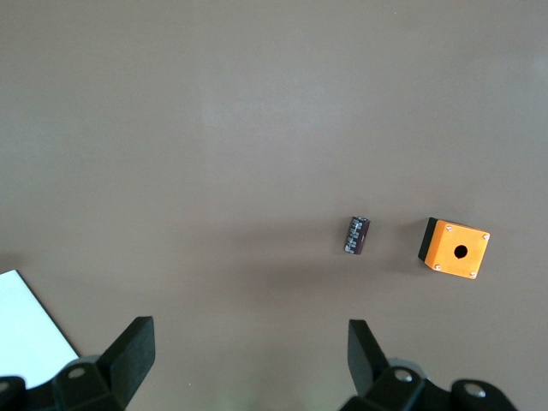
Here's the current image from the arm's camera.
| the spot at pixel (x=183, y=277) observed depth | 61.5 cm |
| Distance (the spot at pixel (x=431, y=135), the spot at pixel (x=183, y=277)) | 50.5 cm |
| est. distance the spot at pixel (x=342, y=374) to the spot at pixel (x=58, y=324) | 56.1 cm |
